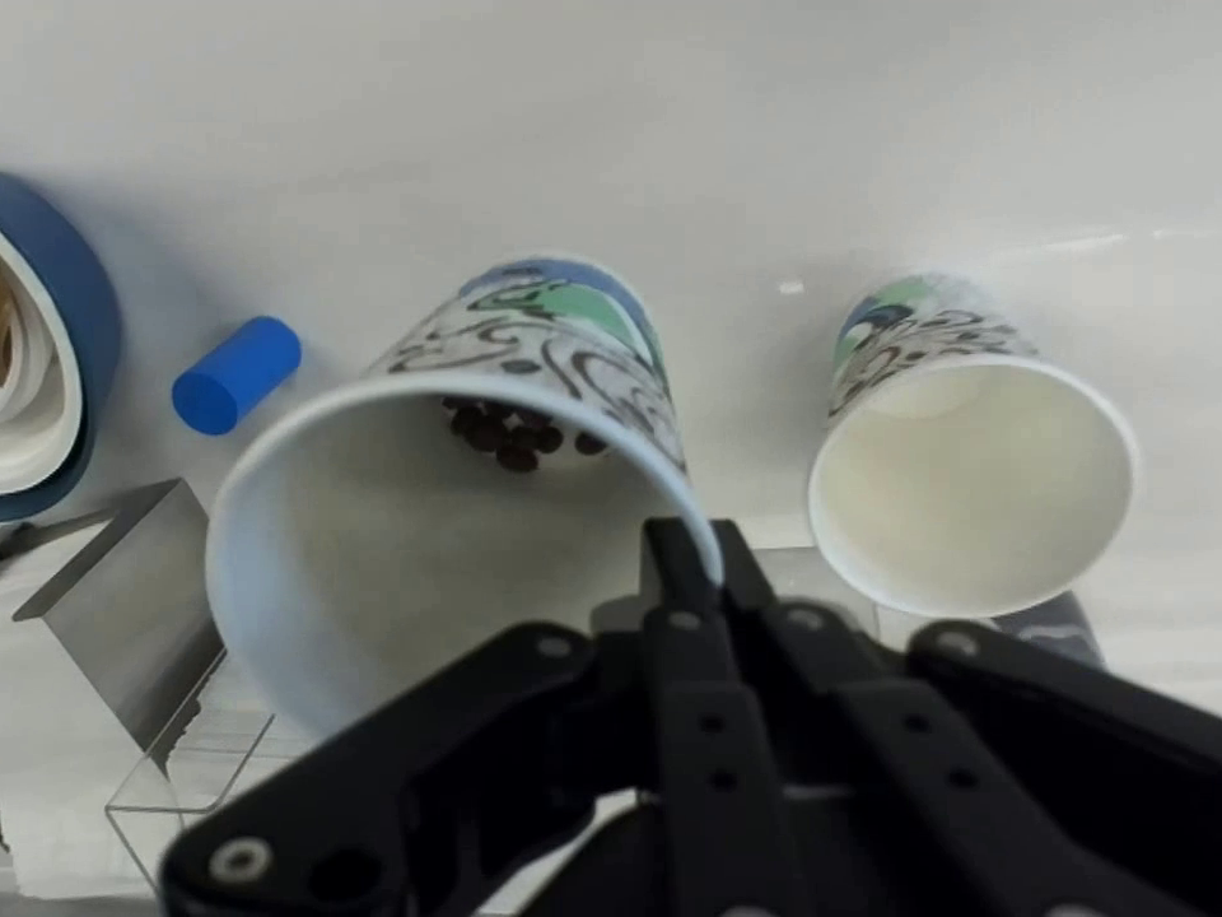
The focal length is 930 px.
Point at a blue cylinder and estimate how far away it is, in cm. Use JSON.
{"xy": [236, 373], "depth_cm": 37.9}
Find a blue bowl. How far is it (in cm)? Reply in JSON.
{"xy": [78, 306], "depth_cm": 39.0}
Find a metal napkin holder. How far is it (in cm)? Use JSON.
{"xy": [115, 624], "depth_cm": 43.5}
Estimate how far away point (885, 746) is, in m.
0.093
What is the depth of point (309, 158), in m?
0.380
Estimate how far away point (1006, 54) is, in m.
0.305
